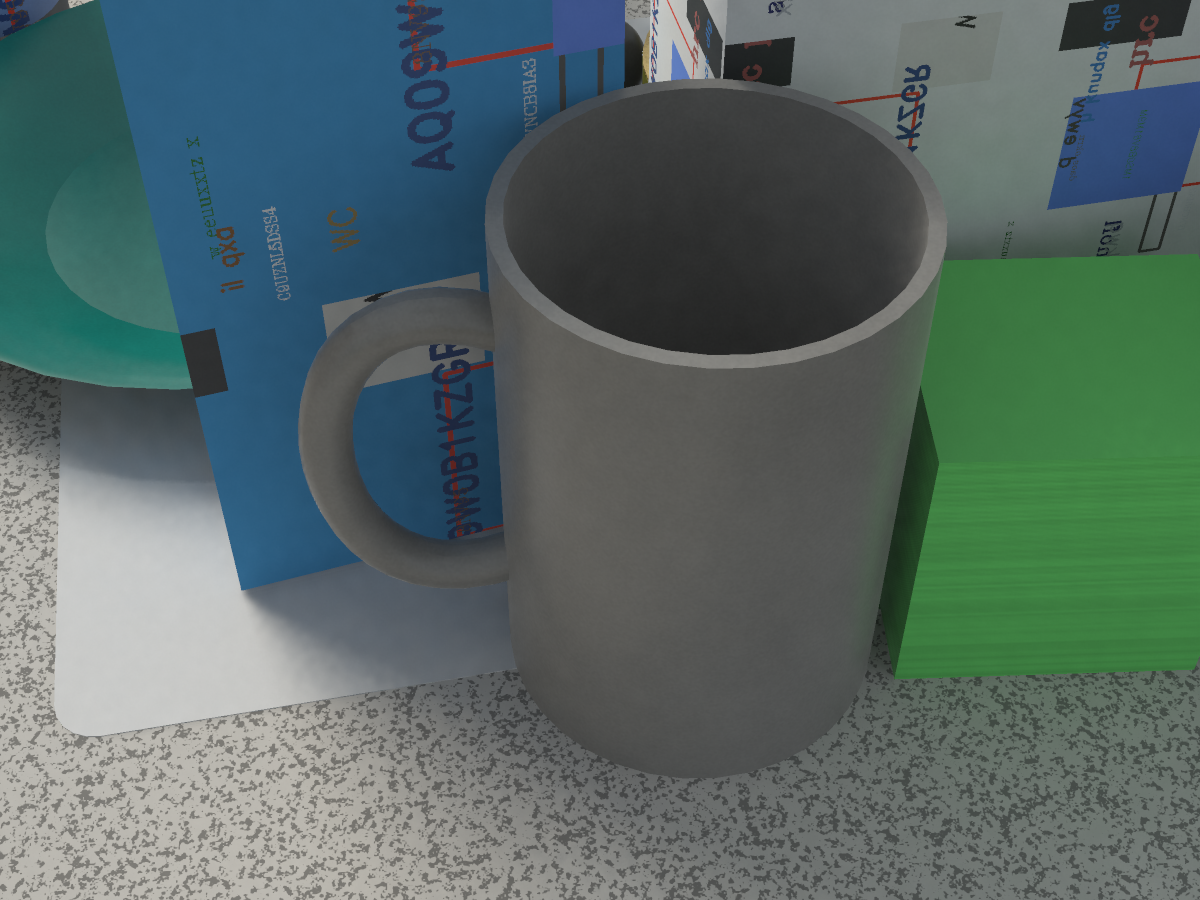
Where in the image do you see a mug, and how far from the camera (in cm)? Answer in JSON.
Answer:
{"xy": [661, 467], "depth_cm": 27.5}

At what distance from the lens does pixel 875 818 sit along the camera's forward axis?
333 millimetres

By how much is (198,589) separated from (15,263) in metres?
0.12

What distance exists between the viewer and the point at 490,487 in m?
0.37

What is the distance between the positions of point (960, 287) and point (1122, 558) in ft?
0.20

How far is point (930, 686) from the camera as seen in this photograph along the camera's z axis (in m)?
0.35

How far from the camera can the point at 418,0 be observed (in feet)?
0.93

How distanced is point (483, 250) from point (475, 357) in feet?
0.09

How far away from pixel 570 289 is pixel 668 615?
0.225ft

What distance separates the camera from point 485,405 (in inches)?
13.99

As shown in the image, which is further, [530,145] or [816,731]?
[816,731]

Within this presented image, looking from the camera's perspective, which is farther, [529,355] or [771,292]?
[771,292]

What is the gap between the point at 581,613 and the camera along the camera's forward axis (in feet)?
1.03

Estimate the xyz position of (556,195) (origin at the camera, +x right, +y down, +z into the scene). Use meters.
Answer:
(-0.008, -0.046, 0.311)

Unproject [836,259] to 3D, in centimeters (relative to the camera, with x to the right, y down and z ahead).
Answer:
(4.5, -3.6, 32.4)

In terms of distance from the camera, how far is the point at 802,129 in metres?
0.31

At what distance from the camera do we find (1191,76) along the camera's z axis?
0.34 m
